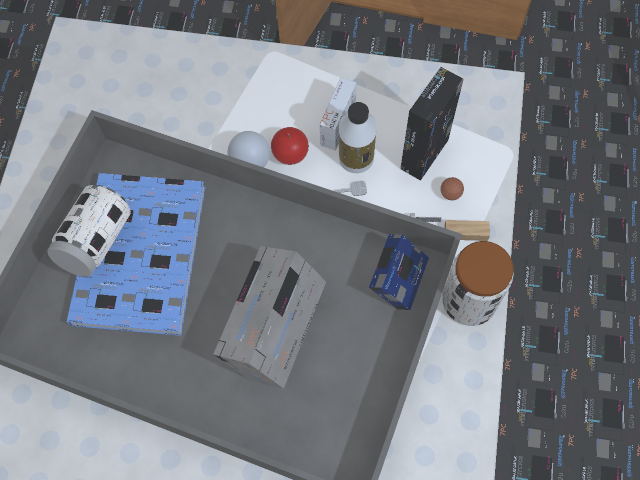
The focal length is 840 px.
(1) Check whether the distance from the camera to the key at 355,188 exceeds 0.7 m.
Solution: yes
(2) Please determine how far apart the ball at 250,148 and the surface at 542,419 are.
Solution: 1.17 m
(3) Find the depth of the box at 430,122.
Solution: 1.17 m
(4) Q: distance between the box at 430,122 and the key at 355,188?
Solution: 0.20 m
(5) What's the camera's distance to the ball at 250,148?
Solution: 1.29 m
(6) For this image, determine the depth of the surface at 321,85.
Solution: 1.41 m
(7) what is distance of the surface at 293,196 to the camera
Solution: 1.30 m
